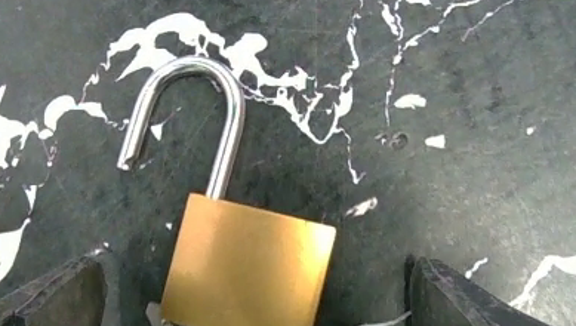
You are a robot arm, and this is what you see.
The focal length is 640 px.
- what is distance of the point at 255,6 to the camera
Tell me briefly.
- Approximately 16.9 cm.
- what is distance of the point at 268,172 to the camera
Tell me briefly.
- Approximately 16.3 cm.
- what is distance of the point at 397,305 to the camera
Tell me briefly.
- Approximately 15.4 cm.
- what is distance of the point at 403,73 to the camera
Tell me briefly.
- Approximately 16.1 cm.
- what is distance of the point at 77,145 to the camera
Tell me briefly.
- Approximately 17.1 cm.
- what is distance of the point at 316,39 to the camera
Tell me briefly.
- Approximately 16.6 cm.
